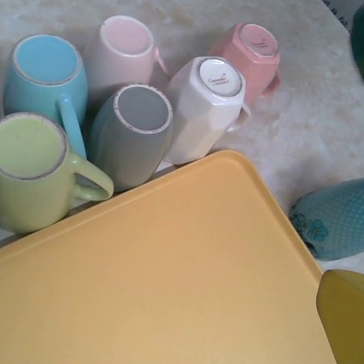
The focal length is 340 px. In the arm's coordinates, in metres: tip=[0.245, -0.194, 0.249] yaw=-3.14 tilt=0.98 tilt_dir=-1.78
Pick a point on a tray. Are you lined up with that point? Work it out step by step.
Tray: pixel (162, 244)
Spot straight below the gripper: (68, 322)
Error right in the picture ≈ 0.086 m
Error up in the picture ≈ 0.075 m
Picture right, in the arm's axes = (cos(yaw), sin(yaw)) = (cos(-3.14), sin(-3.14)) = (-1.000, -0.002)
Picture up, in the arm's axes = (-sin(yaw), cos(yaw)) = (0.002, -1.000)
Move = error right · picture right + error up · picture up = 0.086 · (-1.000, -0.002) + 0.075 · (0.002, -1.000) = (-0.086, -0.075) m
Goal = tip + move = (0.245, -0.194) + (-0.086, -0.075) = (0.159, -0.269) m
Length of the move = √((-0.086)² + (-0.075)²) = 0.114 m
Lined up (within 0.02 m)? 0.114 ≥ 0.02, so no
